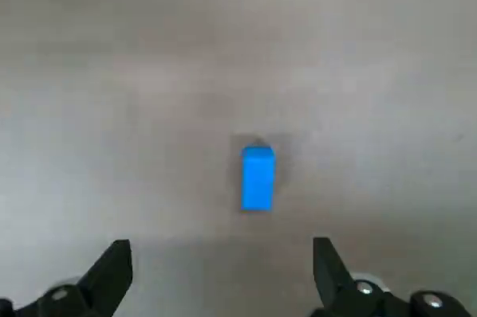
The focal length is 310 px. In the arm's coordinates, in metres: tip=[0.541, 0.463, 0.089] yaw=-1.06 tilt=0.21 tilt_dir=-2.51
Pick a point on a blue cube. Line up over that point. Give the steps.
Blue cube: at (258, 177)
Where the gripper would land: (228, 171)
Gap right in the picture ≈ 0.021 m
Gap up in the picture ≈ 0.007 m
Picture right, in the arm's axes = (cos(yaw), sin(yaw)) = (cos(-1.06), sin(-1.06)) = (0.489, -0.872)
Picture up, in the arm's axes = (-sin(yaw), cos(yaw)) = (0.872, 0.489)
Move = gap right · picture right + gap up · picture up = 0.021 · (0.489, -0.872) + 0.007 · (0.872, 0.489) = (0.016, -0.015) m
Target = tip + move = (0.541, 0.463) + (0.016, -0.015) = (0.557, 0.448) m
Length of the move = √(0.016² + (-0.015)²) = 0.022 m
Lined up before moving (within 0.02 m)? 0.022 ≥ 0.02, so no
